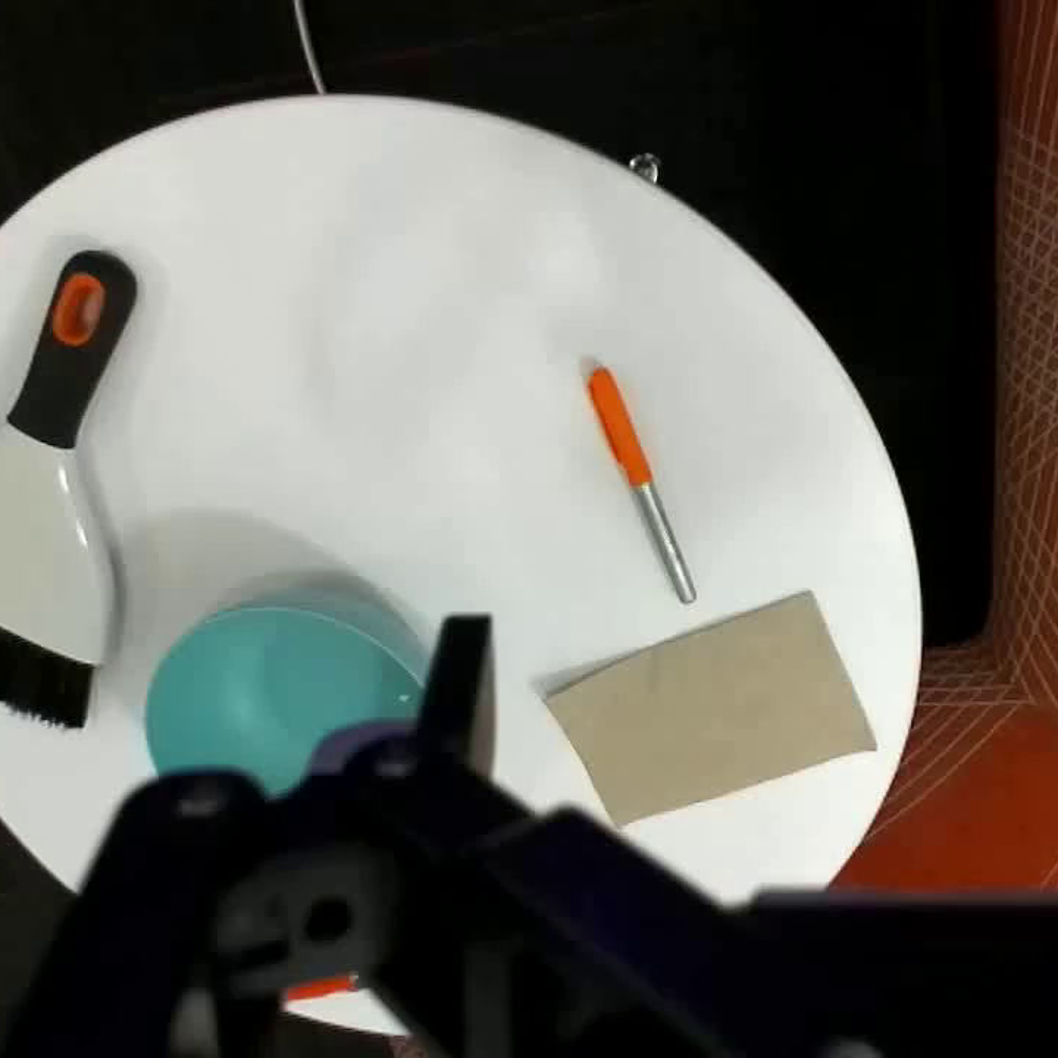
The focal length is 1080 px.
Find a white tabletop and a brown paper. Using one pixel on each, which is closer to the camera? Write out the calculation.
White tabletop: at (407, 278), depth: about 54.1 cm
Brown paper: at (716, 714), depth: about 63.6 cm
Comparison: 54.1 < 63.6
Answer: white tabletop
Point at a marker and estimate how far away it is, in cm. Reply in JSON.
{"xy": [639, 478], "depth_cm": 57.1}
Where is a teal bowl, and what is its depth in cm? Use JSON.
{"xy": [254, 686], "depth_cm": 64.1}
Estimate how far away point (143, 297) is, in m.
0.551
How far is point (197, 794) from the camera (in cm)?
10.6
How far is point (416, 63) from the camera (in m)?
1.181
